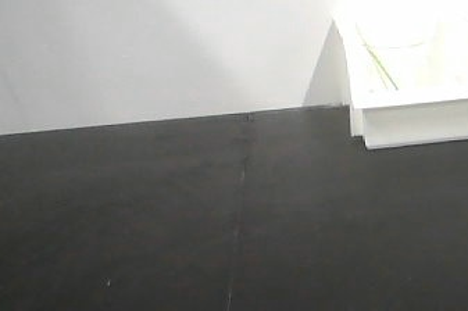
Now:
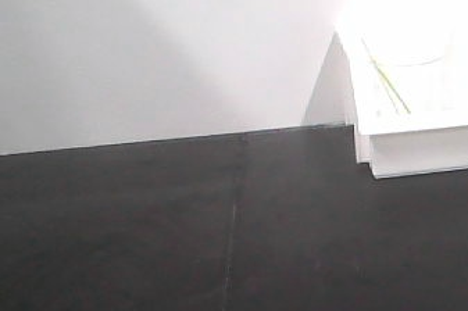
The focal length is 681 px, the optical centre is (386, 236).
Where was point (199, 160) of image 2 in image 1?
[210, 135]
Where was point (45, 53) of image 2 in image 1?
[70, 39]
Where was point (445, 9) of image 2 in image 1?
out of view
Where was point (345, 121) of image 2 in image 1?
[341, 102]
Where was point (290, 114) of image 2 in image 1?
[292, 94]
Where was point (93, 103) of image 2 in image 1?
[114, 85]
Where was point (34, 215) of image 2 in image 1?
[66, 181]
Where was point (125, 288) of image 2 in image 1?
[152, 236]
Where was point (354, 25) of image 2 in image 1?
[350, 14]
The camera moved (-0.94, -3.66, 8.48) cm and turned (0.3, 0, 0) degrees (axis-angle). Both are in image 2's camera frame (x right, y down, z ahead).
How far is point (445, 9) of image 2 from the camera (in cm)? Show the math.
Same point in image 1: out of view, so can't triangulate
Depth by eye: about 81.9 cm
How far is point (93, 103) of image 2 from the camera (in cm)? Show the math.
Same point in image 1: (114, 85)
Lens distortion: small
Without the rotation = (114, 85) rotated by (-0.3, 0, 0) degrees = (114, 89)
Parallax in x = 114 - 93 = 21 px
Pixels from centre = 114 - 386 = -272 px
Depth = (focal length * move right - pixels from centre * move ahead) / parallax = (681 * (-0.94) - (-272) * 8.48) / 21 = (-640.14 - (-2306.56)) / 21 = 1666.42 / 21 = 79.4 cm
